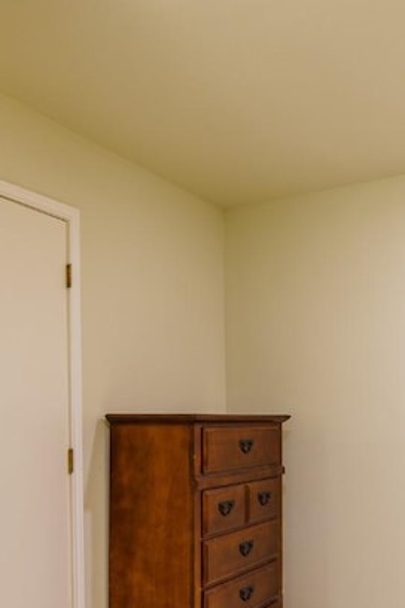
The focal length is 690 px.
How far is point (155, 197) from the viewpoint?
11.3 feet

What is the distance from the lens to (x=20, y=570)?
94.6 inches

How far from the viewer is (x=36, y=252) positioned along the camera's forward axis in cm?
267

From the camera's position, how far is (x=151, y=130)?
295cm

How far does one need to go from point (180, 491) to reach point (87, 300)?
0.88 metres

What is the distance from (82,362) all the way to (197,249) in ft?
3.81

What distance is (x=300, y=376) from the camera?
144 inches

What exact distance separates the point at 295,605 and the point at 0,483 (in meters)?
1.90

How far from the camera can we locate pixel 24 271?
2599mm

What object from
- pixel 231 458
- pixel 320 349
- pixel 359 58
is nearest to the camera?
pixel 359 58

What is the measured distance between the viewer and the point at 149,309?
3293 mm

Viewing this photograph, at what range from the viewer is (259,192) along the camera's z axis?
3.76m

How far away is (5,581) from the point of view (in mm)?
2330

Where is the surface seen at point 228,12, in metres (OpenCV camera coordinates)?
(0.08, -0.83, 2.14)

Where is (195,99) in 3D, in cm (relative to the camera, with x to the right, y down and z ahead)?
(-2, -74, 269)

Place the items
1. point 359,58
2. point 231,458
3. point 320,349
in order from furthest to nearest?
point 320,349, point 231,458, point 359,58

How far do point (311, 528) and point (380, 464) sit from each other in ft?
1.66

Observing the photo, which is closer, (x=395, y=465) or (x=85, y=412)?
(x=85, y=412)

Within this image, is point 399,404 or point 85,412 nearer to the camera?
point 85,412

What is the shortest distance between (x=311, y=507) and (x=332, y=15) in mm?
2342

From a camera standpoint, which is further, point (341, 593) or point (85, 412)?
point (341, 593)

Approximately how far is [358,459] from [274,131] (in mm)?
1632

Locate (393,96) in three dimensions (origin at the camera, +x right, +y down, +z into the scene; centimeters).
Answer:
(71, -75, 268)
